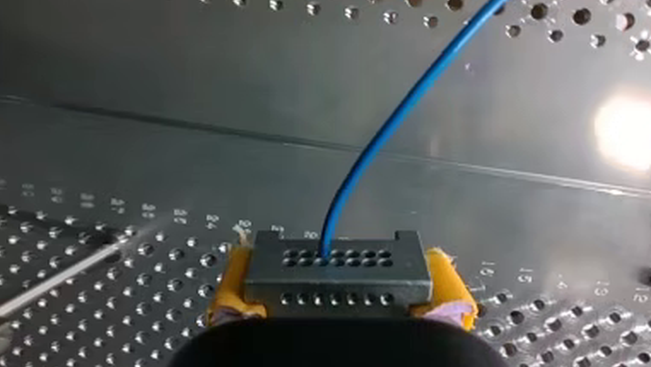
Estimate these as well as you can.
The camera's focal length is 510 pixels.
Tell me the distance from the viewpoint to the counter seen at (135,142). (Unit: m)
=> 0.303
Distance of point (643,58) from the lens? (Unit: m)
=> 0.246
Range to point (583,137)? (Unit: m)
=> 0.259
